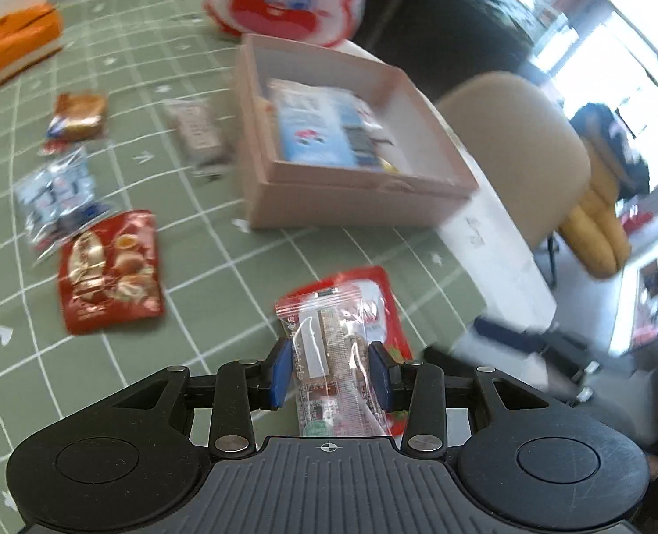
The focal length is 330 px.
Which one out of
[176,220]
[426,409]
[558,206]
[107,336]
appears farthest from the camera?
[558,206]

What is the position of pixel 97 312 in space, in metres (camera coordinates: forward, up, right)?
(0.160, -0.027, -0.139)

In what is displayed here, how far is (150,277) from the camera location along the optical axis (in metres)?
0.18

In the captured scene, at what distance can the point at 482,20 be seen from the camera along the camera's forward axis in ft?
4.55

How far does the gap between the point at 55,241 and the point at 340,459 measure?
0.747ft

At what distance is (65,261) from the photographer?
0.531 ft

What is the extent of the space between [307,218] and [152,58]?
0.968 ft

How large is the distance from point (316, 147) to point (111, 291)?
0.601 feet

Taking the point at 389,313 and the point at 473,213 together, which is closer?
the point at 389,313

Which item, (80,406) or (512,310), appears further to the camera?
(512,310)

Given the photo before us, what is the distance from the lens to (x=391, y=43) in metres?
1.97

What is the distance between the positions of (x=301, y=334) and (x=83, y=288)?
140 mm

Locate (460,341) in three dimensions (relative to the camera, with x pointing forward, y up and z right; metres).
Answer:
(0.268, -0.065, 0.116)

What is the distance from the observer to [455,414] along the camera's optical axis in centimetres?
22.7

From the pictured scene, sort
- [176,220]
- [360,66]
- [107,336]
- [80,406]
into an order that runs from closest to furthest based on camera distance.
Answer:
[80,406], [107,336], [176,220], [360,66]

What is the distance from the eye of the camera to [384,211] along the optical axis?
0.27 meters

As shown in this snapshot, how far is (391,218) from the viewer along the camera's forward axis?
280 millimetres

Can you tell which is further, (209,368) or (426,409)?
(209,368)

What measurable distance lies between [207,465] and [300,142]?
23.9 cm

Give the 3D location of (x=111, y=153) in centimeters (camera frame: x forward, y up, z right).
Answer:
(22.2, 9.7, -18.4)

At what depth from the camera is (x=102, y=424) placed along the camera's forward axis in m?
0.06

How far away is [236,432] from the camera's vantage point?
6.4 cm

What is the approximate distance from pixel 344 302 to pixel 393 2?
2466mm
